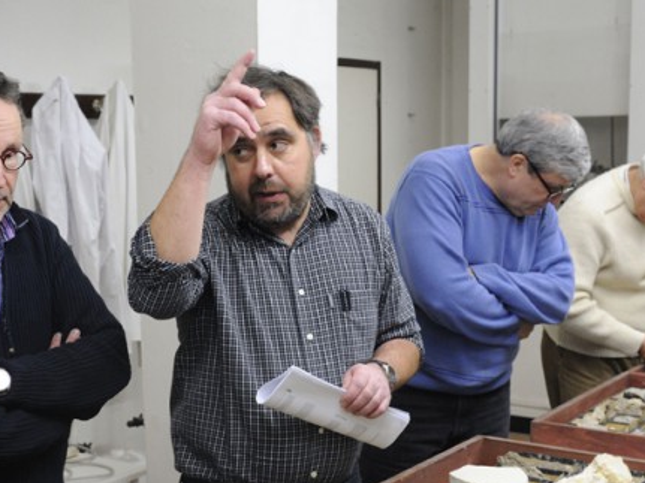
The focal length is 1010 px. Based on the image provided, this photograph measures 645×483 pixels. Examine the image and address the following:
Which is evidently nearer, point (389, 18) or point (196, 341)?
point (196, 341)

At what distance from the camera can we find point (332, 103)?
119 inches

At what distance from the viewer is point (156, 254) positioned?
1.81m

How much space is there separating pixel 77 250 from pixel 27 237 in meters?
1.92

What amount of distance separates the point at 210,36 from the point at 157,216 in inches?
44.2

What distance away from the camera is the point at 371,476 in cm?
278

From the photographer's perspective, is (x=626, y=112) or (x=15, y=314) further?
(x=626, y=112)

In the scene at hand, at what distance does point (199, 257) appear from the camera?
6.30 ft

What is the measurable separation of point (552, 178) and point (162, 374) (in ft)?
4.08

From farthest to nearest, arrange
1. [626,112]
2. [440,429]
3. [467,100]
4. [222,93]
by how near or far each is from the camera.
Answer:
[467,100] > [626,112] > [440,429] > [222,93]

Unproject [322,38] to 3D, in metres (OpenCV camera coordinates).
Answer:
(0.00, -0.58, 2.98)

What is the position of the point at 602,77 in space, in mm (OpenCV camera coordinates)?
(1588, -930, 5937)

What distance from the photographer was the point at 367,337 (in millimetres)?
2112

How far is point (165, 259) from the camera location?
1.81m

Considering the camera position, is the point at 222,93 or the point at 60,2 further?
the point at 60,2

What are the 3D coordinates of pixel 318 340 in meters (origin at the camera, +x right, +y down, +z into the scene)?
(-0.01, 0.20, 2.01)

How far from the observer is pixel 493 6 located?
618 cm

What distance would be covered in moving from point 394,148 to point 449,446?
13.0ft

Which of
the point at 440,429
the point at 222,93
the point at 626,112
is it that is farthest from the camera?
the point at 626,112

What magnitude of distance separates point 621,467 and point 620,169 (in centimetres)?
160

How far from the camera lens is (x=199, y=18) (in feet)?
9.26

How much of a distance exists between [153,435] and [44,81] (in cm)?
200

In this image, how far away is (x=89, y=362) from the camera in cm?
202
